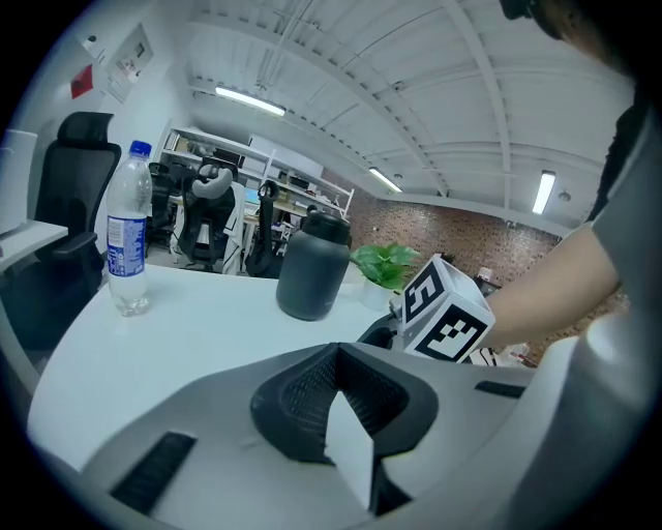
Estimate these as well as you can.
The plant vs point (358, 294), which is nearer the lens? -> The plant
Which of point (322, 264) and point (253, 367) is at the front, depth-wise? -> Point (253, 367)
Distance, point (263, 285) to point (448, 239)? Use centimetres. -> 403.8cm
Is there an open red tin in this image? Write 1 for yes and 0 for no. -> 0
